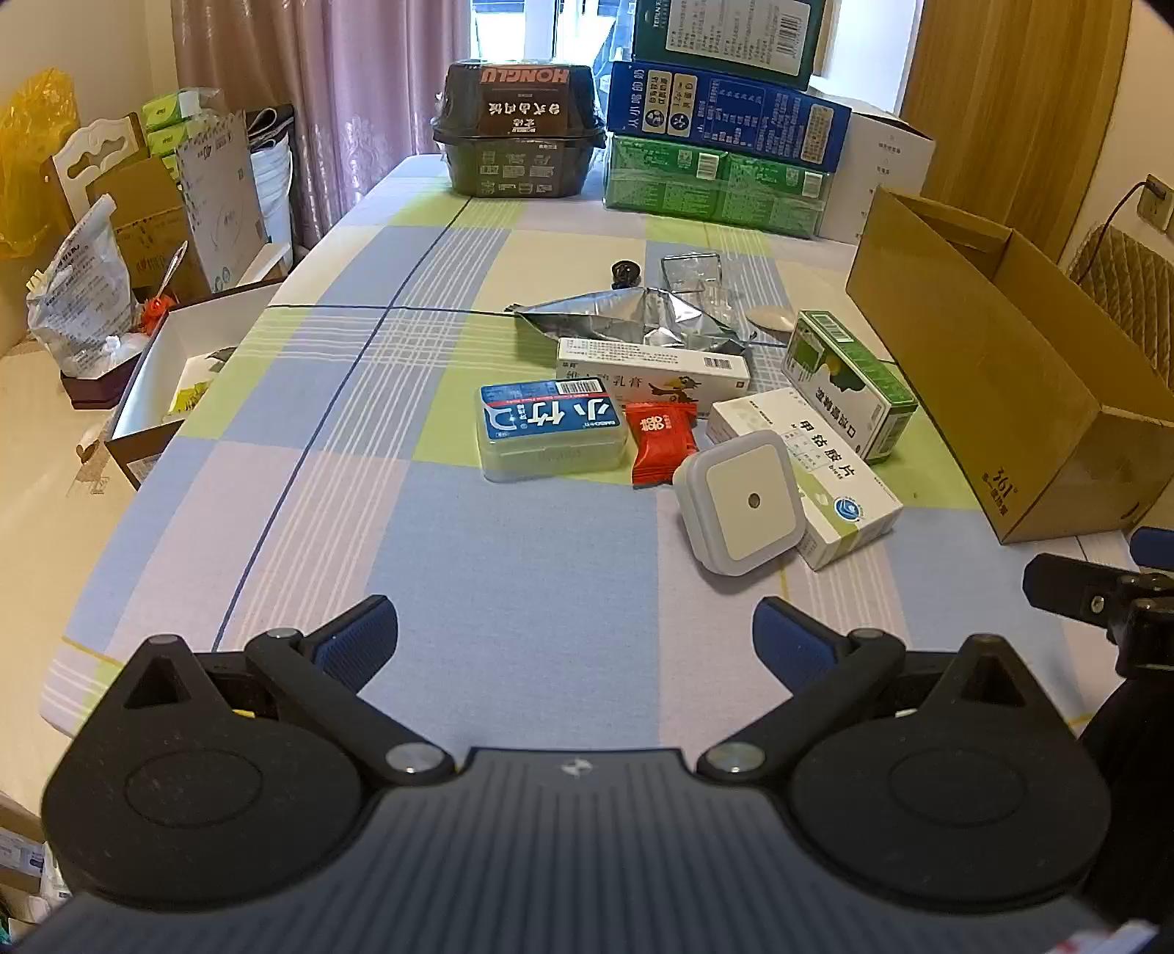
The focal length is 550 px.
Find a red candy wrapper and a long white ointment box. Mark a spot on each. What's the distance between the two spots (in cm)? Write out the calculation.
Red candy wrapper: at (659, 441), depth ≈ 31.6 cm
Long white ointment box: at (654, 371), depth ≈ 34.1 cm
Offset across the image ≈ 4.6 cm
Depth offset = 34.1 − 31.6 = 2.5 cm
Distance = √(offset across the image² + depth offset²) = √(4.6² + 2.5²) = 5.2 cm
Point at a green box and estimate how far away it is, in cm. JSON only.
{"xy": [852, 382], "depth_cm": 33.7}
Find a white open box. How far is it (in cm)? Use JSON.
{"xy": [169, 368], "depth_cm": 71.9}
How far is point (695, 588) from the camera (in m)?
0.274
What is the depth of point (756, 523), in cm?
26.5
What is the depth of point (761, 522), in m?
0.266
